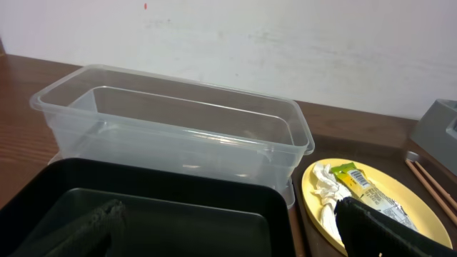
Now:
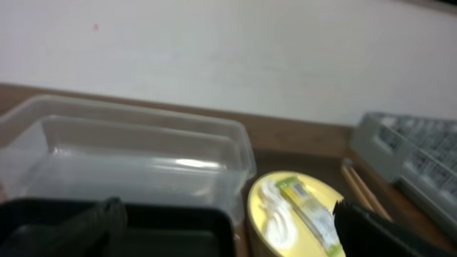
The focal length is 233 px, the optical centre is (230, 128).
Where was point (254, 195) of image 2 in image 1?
[306, 182]
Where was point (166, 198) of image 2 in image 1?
[213, 171]
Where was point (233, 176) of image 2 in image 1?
[287, 152]
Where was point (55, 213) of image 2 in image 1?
[104, 177]
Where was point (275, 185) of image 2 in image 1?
[330, 170]
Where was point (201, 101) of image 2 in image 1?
[245, 84]
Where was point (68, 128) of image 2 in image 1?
[118, 99]
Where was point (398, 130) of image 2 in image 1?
out of view
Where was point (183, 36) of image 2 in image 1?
[231, 13]
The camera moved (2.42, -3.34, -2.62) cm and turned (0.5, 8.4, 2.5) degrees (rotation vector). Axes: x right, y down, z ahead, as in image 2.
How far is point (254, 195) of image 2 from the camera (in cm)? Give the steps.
Match in image 1: (306, 182)
Lens distortion: small
Corrected for the turn = (306, 182) rotated by (-0.5, -8.4, -2.5) degrees = (272, 180)
Shift in x = 272 − 254 = 18 px
Pixels from centre = 272 − 230 = 42 px
Depth = (focal length × move right − pixels from centre × move ahead) ÷ shift = (233 × 2.42 − 42 × (-2.62)) ÷ 18 = (563.86 − (-110.04)) ÷ 18 = 673.9 ÷ 18 = 37.4 cm
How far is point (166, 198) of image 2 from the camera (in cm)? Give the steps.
Match in image 1: (213, 171)
Lens distortion: small
Corrected for the turn = (213, 171) rotated by (-0.5, -8.4, -2.5) degrees = (180, 176)
Shift in y = 176 − 198 = -22 px
Pixels from centre = 176 − 128 = 48 px
Depth = (focal length × move down − pixels from centre × move ahead) ÷ shift = (233 × (-3.34) − 48 × (-2.62)) ÷ (-22) = (-778.22 − (-125.76)) ÷ (-22) = -652.46 ÷ (-22) = 29.7 cm
